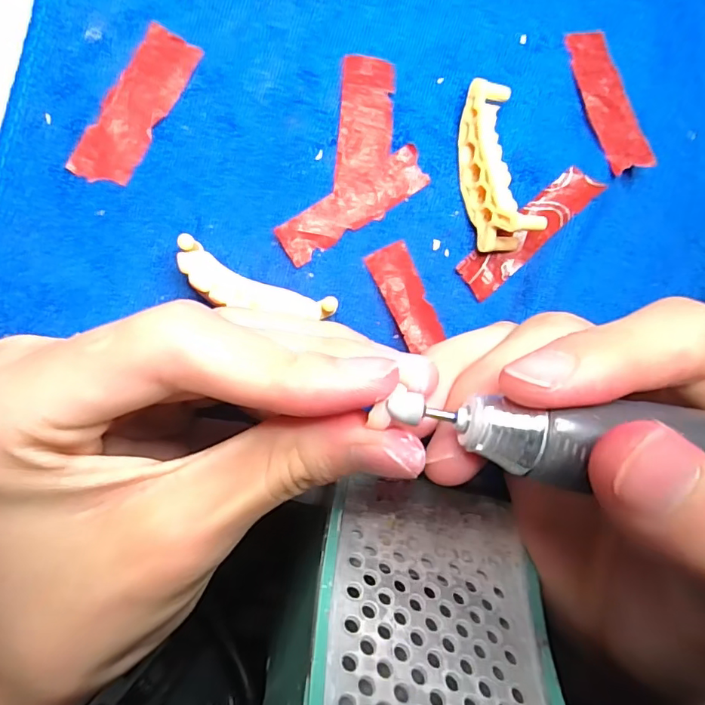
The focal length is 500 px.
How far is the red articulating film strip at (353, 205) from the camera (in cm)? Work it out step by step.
Edges: (276, 240), (418, 155)
Real span ~ 5.9 cm
Span in the image = sqrt((418 - 276)**2 + (240 - 155)**2) = 165 px
Depth = focal length * real span / span in the image = 500 * 5.9 / 165 = 17.9 cm
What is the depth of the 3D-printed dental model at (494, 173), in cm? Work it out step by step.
Edges: (472, 80), (518, 248)
Real span ~ 6.2 cm
Span in the image = sqrt((518 - 472)**2 + (248 - 80)**2) = 174 px
Depth = focal length * real span / span in the image = 500 * 6.2 / 174 = 17.8 cm
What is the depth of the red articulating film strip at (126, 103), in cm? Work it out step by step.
Edges: (178, 36), (90, 181)
Real span ~ 5.8 cm
Span in the image = sqrt((178 - 90)**2 + (181 - 36)**2) = 170 px
Depth = focal length * real span / span in the image = 500 * 5.8 / 170 = 17.1 cm
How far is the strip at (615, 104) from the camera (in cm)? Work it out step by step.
Edges: (577, 32), (633, 169)
Real span ~ 5.5 cm
Span in the image = sqrt((633 - 577)**2 + (169 - 32)**2) = 148 px
Depth = focal length * real span / span in the image = 500 * 5.5 / 148 = 18.6 cm
